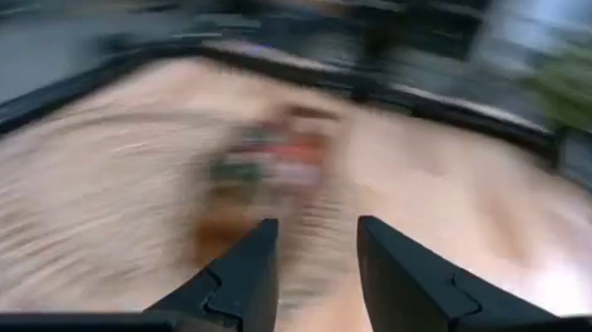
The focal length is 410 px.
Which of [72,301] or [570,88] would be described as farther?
[570,88]

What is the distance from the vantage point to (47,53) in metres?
2.74

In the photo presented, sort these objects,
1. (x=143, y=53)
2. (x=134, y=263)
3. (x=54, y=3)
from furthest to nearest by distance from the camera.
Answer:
(x=54, y=3) > (x=143, y=53) > (x=134, y=263)

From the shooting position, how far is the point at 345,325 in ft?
1.01

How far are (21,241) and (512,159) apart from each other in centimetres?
67.5

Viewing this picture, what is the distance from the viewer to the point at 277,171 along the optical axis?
0.34 meters

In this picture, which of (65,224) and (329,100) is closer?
(65,224)

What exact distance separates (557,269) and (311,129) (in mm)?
297

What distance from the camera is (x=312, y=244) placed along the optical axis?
37.2cm

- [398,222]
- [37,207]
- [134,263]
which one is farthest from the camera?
[398,222]

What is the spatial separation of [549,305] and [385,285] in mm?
381

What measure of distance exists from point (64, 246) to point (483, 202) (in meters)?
0.47

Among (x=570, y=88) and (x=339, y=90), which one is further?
(x=339, y=90)

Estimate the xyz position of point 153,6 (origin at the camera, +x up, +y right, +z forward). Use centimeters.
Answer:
(164.4, -147.0, 414.1)

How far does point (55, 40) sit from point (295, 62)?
2.94 metres

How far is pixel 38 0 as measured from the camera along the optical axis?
3625mm

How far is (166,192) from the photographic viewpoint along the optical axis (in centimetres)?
38.7

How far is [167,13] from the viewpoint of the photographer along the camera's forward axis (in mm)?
4072

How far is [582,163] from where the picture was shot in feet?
2.00

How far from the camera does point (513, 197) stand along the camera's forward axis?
0.55 m

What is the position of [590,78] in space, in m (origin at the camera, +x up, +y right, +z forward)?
(0.119, 0.399, 0.558)

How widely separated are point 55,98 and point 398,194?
0.42 metres

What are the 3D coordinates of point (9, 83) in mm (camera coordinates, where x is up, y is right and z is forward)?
(470, -1629, 2244)
